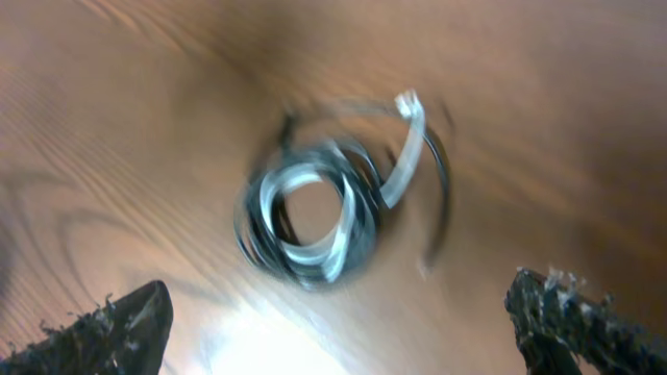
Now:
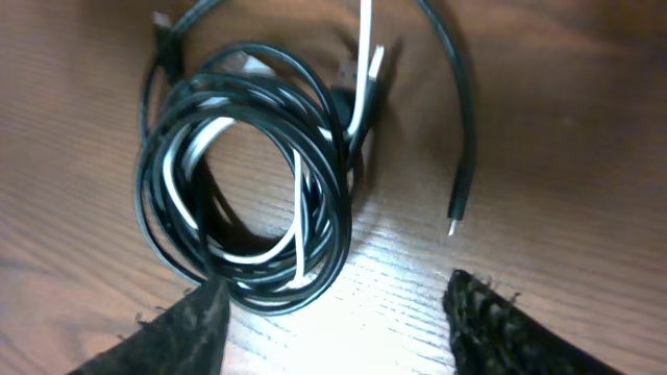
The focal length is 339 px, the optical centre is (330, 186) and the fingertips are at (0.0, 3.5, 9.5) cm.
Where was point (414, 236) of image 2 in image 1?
[398, 275]
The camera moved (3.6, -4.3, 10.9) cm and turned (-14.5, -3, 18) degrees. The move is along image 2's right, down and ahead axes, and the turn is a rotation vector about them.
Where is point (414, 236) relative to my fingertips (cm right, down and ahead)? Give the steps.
In image 1: (398, 275)
Lens distortion: small
Corrected for the turn = (398, 275) rotated by (14.5, 3, -18) degrees = (425, 162)
Disparity in y = 162 - 236 = -74 px
Pixels from centre = 162 - 186 = -24 px
Depth = (focal length * move down - pixels from centre * move ahead) / disparity = (339 * (-4.3) - (-24) * 10.9) / (-74) = (-1457.7 - (-261.6)) / (-74) = -1196.1 / (-74) = 16.2 cm
Right of the camera = (x - centre x) * depth / focal length = (414 - 330) * 16.2 / 339 = 4.0 cm
Down from the camera = (y - centre y) * depth / focal length = (236 - 186) * 16.2 / 339 = 2.4 cm
Offset = (right, down, depth) - fingertips = (4.0, 2.4, 16.2) - (0.0, 3.5, 9.5) = (4.0, -1.1, 6.7) cm
Is that point where the fingertips would close? no
